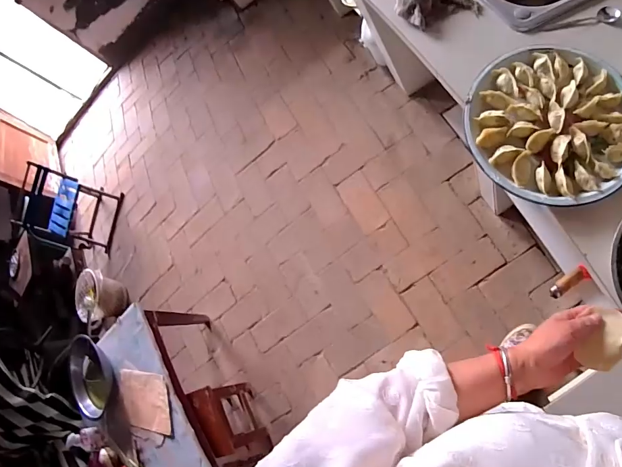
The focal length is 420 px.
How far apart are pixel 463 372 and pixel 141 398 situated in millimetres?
1262

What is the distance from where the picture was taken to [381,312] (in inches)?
54.89

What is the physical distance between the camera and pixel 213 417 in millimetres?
1347

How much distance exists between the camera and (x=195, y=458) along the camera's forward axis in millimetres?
1174

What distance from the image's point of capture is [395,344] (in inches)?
52.80

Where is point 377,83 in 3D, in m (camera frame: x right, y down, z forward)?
(0.242, -0.611, 1.609)

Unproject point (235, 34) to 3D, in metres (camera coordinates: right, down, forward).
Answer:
(-0.502, -1.120, 2.182)

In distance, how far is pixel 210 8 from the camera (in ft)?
7.391

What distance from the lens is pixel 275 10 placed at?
2.104 m

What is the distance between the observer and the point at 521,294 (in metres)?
1.195

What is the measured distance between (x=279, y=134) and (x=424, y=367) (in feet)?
4.930

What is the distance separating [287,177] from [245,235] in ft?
0.977

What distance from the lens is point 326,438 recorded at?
29.7 cm

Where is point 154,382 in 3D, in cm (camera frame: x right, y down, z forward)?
(-55.7, 47.1, 127.2)

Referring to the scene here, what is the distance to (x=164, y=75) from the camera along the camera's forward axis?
2.444m
